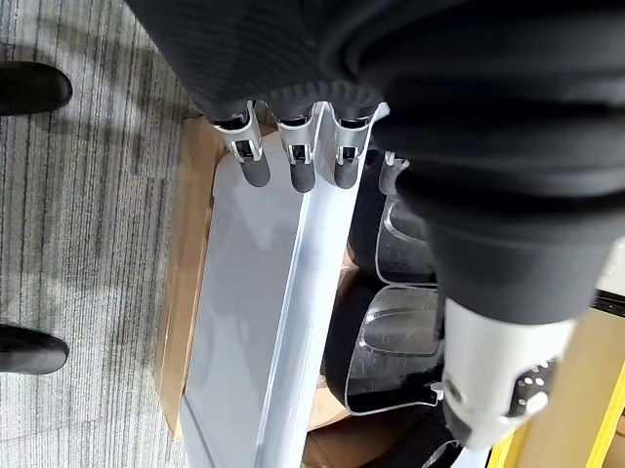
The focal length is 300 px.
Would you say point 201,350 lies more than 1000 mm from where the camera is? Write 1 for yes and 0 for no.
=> 0
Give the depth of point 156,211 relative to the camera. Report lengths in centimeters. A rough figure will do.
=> The distance between the lens and point 156,211 is 57 cm.
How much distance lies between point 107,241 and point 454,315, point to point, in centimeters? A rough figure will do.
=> Between point 107,241 and point 454,315, the distance is 62 cm.
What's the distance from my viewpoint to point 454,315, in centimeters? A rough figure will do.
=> Along the camera's viewing axis, point 454,315 is 7 cm out.
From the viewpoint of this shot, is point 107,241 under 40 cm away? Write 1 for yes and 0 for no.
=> 0
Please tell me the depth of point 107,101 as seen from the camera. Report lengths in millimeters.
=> The distance from the camera to point 107,101 is 504 mm.
